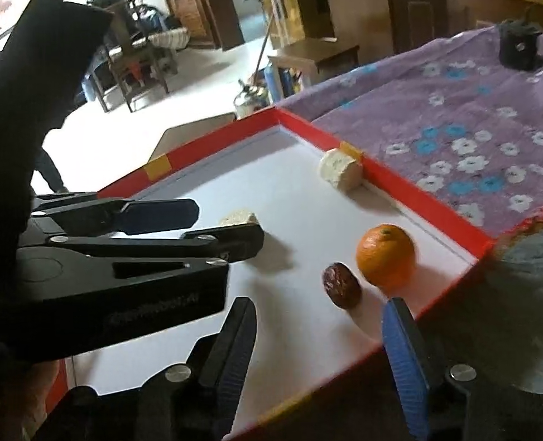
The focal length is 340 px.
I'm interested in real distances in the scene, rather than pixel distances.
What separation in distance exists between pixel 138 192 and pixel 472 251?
0.289m

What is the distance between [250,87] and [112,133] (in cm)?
135.0

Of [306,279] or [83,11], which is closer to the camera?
[83,11]

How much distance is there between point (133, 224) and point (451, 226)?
0.184m

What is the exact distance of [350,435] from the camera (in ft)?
0.442

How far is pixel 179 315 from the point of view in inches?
4.13

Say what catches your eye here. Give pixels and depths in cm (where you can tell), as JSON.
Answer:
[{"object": "red-edged tray", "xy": [428, 201], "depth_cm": 19.5}, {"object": "hexagonal rice cake", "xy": [240, 218]}]

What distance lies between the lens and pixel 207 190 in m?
0.299

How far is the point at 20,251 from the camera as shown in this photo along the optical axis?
0.089m

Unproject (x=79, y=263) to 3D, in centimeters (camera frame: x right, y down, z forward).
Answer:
(-6.0, 1.3, 9.4)

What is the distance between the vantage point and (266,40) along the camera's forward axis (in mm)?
2078

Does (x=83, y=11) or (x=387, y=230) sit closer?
(x=83, y=11)

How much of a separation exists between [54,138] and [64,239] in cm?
394.7

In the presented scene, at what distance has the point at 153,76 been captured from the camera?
3166 mm

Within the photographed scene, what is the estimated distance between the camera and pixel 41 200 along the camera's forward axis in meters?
0.150

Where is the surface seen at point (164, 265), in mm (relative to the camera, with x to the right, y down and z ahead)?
(-36, 15, 110)

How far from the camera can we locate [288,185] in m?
0.276

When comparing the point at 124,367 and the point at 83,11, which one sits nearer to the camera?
the point at 83,11
